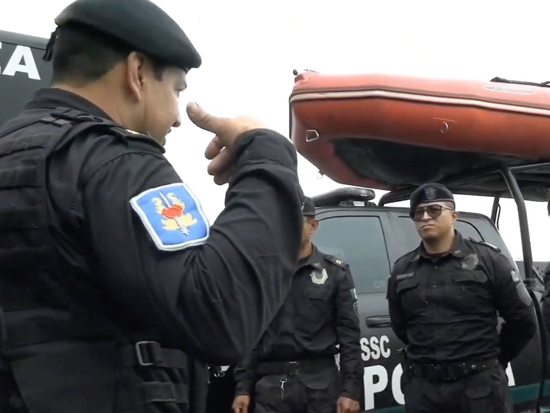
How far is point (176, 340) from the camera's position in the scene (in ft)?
3.53

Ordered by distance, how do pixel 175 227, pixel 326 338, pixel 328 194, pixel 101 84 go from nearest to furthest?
pixel 175 227
pixel 101 84
pixel 326 338
pixel 328 194

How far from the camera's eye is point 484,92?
4730 mm

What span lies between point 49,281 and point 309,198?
305 centimetres

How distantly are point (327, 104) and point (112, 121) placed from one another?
3.33 metres

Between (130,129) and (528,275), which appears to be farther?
(528,275)

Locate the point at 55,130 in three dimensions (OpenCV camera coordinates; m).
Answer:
(-0.37, -0.13, 1.14)

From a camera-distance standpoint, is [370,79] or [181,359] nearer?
[181,359]

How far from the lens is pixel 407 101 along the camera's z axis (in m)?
4.48

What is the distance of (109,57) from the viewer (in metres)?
1.21

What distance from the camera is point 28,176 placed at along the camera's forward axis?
1112 mm

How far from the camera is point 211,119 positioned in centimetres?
128

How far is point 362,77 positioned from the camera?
4.57 meters

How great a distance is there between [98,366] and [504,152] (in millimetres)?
4043

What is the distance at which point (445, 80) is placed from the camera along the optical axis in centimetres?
474

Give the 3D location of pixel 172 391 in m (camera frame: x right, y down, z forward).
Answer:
(-0.18, 0.32, 1.18)

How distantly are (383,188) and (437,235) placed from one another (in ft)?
4.91

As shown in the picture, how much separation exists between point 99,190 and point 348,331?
2.78 meters

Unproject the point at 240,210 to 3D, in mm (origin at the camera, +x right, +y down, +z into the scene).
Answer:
(-58, 7, 1110)

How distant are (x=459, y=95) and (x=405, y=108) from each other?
0.48 metres

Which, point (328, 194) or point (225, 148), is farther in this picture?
point (328, 194)

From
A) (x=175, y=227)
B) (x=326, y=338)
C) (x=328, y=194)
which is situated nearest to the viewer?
(x=175, y=227)

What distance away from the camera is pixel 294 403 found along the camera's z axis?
356 centimetres
